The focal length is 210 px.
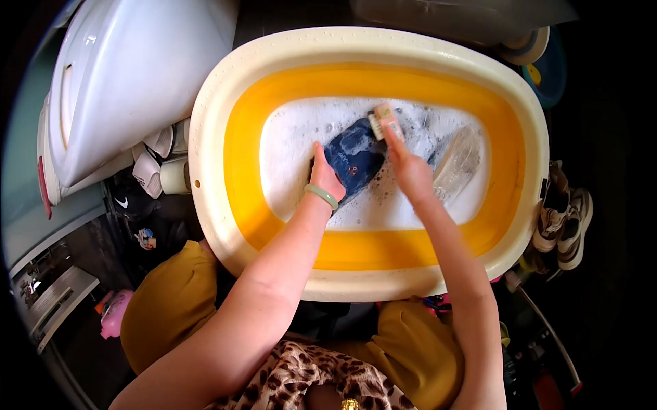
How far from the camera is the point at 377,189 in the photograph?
47.7 centimetres

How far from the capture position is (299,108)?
0.42 meters

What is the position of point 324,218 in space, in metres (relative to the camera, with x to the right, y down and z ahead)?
(0.008, 0.026, 0.382)

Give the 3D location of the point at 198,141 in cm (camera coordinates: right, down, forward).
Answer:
(-20.2, -10.4, 29.6)

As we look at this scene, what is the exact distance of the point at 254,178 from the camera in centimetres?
44.7

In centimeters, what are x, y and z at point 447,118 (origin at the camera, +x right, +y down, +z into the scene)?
(30.5, -20.4, 40.5)

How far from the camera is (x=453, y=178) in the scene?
1.428 ft

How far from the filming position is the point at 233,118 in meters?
0.34

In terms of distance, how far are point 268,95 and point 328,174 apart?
0.641 feet

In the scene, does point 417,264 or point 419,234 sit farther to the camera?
point 419,234

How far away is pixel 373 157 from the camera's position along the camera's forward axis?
1.472 ft

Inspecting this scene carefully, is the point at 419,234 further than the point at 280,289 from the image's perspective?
Yes

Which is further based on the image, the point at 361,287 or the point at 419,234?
the point at 419,234

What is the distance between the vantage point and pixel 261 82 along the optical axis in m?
0.30

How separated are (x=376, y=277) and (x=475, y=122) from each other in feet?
1.47

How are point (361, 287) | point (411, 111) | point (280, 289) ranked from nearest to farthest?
point (280, 289) < point (361, 287) < point (411, 111)

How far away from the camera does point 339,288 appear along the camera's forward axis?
0.37 metres

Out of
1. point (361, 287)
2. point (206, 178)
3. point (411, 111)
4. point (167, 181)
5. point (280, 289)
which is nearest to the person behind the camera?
point (280, 289)

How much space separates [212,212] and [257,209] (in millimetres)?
124

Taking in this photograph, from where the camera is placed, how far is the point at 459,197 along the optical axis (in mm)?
445

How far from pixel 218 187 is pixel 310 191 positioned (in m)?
0.17

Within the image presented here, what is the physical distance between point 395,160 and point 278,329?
0.36 m

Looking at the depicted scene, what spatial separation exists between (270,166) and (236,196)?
107 mm
